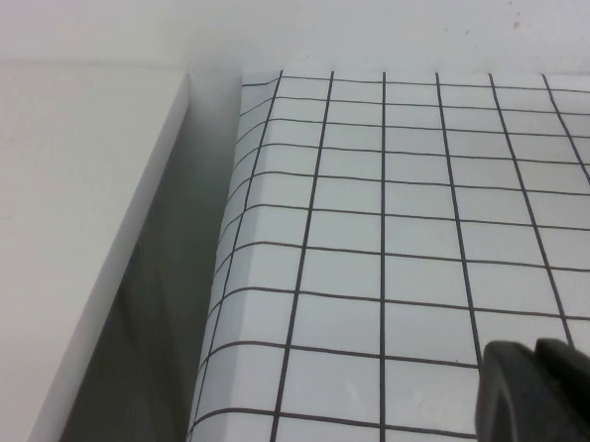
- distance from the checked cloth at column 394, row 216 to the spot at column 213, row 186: 289 mm
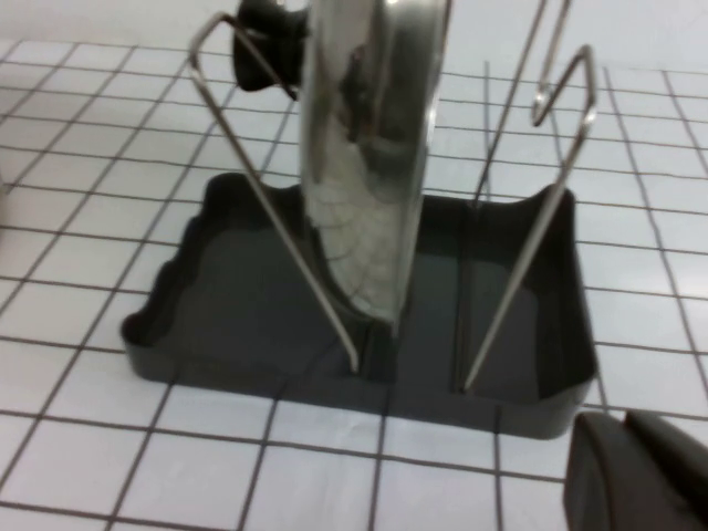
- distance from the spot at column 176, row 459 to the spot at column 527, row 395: 161 mm
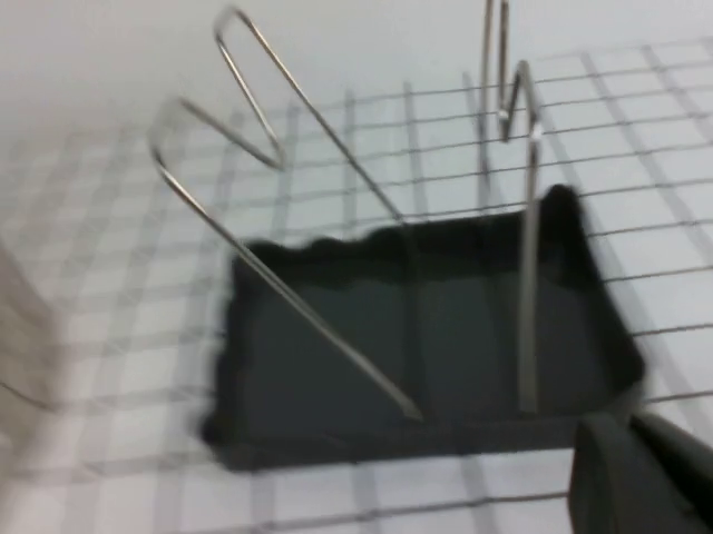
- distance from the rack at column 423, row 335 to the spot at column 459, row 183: 146 mm
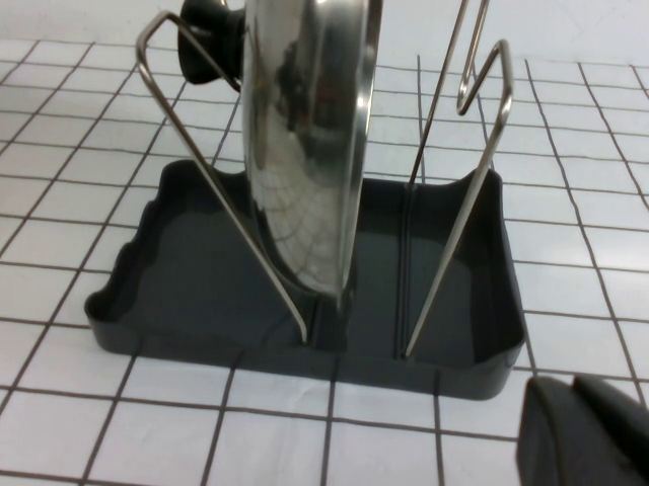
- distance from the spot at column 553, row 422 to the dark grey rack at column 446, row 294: 255 mm
